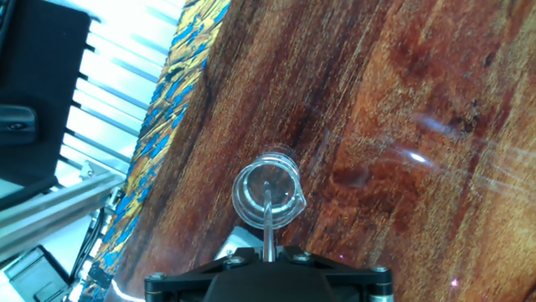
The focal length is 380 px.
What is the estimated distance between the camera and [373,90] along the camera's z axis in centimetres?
50.5

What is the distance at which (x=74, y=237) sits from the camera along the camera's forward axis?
554 millimetres

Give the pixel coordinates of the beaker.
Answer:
(268, 193)

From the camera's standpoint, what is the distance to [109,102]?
53.2cm

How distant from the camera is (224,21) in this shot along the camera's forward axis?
50.5cm

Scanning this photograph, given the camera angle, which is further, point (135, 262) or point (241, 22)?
point (135, 262)

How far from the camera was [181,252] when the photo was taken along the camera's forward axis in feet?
1.815

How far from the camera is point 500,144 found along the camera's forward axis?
0.504m

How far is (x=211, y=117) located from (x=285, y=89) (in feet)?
0.353

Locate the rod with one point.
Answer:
[268, 220]

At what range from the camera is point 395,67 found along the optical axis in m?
0.499

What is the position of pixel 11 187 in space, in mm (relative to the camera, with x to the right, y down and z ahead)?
(-380, 45, 552)

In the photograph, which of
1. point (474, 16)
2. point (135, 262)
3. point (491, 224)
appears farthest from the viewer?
point (135, 262)

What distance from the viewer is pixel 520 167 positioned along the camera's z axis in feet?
1.661

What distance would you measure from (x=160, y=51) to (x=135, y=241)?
0.273 metres

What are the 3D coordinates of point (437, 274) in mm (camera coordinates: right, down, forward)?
(232, 166, 533)

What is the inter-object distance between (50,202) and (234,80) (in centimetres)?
26.5

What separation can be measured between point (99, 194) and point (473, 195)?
0.490 m

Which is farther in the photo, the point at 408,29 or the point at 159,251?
the point at 159,251
